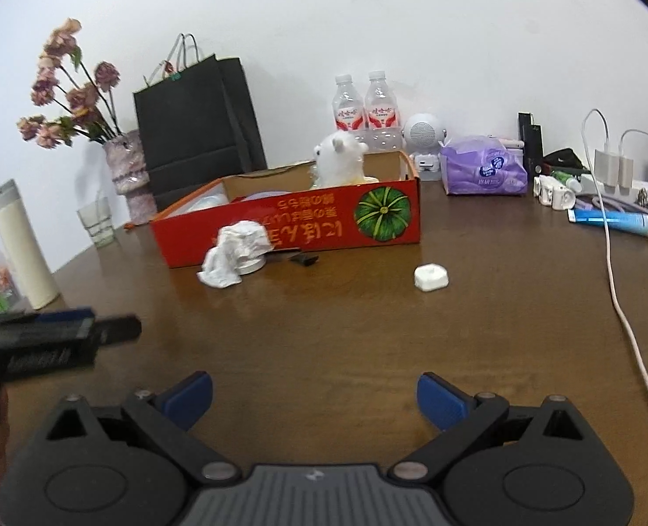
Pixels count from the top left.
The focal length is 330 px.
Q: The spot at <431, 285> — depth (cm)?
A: The spot at <431, 285> sits about 25.6 cm away.
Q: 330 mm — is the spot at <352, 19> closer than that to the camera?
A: no
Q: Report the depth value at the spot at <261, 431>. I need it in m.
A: I'd say 0.161 m.
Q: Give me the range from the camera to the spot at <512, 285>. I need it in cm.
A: 24.4 cm.
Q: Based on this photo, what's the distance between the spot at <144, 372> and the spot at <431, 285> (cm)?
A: Looks like 24.1 cm.
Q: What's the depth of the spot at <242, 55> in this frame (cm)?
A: Estimated at 60.7 cm.
